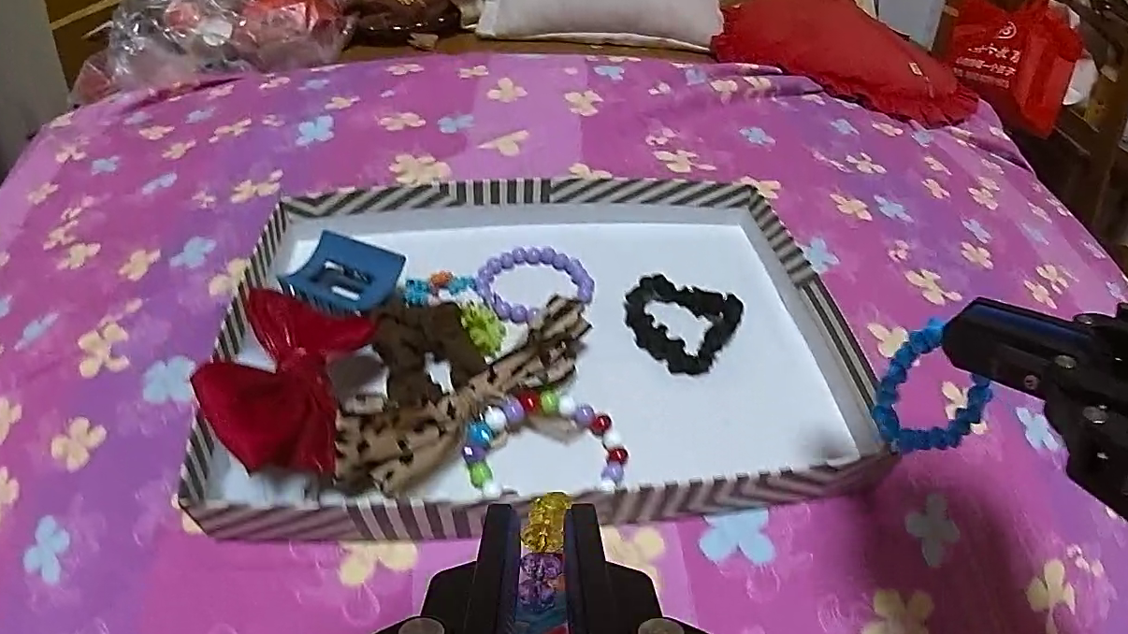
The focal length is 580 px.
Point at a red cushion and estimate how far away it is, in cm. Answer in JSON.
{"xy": [801, 26], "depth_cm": 69.4}
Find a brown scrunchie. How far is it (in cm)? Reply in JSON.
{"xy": [411, 334], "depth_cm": 27.8}
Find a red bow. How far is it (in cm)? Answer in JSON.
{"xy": [275, 414], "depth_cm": 21.0}
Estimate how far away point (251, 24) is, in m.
0.68
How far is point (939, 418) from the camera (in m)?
0.29
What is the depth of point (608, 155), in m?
0.46
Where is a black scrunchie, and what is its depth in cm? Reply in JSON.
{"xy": [722, 309], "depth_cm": 31.6}
